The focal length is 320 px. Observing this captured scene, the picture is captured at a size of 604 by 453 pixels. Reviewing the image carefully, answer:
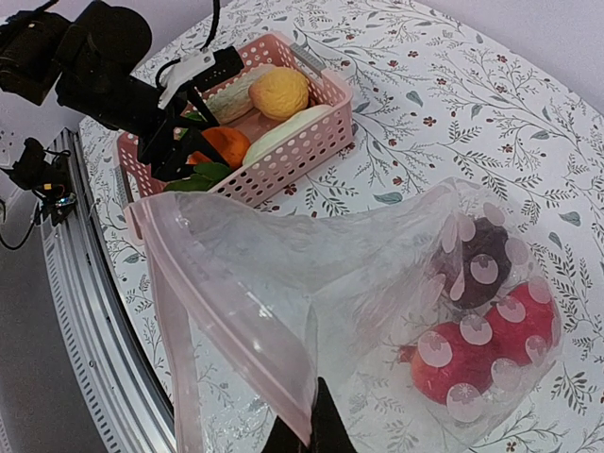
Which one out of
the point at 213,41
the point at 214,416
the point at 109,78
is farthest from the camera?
the point at 213,41

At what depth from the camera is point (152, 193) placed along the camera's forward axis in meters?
0.42

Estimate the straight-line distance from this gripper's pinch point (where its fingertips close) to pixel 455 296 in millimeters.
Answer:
234

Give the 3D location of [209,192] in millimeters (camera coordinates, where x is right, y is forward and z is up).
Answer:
(-95, 318, 33)

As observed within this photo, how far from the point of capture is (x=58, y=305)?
0.43m

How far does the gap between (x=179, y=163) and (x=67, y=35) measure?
6.73 inches

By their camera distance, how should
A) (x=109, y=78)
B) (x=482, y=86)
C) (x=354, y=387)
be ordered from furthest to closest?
(x=482, y=86)
(x=354, y=387)
(x=109, y=78)

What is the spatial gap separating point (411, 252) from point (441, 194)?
0.237 feet

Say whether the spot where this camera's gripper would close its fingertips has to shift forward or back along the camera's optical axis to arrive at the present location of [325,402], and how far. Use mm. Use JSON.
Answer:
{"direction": "back", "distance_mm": 19}

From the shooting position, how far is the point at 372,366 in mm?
284

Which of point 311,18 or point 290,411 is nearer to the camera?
point 290,411

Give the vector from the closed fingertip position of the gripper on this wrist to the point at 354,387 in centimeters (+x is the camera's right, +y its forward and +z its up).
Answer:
(4.8, 18.6, -10.4)

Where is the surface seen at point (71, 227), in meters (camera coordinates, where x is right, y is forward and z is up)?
(-0.429, 0.488, -0.006)

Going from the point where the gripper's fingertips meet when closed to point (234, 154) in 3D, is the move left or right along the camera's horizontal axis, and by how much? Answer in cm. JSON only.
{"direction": "left", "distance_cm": 8.3}

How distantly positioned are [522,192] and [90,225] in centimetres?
64.7

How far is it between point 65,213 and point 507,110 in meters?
0.76

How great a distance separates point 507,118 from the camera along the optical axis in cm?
35.1

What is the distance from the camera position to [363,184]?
1.211 feet

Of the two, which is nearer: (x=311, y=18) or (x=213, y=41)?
(x=311, y=18)

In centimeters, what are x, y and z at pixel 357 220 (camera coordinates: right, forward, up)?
(5.9, 34.8, 0.5)

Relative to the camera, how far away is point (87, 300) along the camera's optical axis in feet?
1.36

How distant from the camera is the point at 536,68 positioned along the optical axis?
36.8cm

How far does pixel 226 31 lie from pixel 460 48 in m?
0.47

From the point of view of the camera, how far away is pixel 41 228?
1.704 feet

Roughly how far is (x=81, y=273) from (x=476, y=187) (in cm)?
58.2

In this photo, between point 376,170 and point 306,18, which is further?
point 306,18

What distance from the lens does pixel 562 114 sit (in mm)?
330
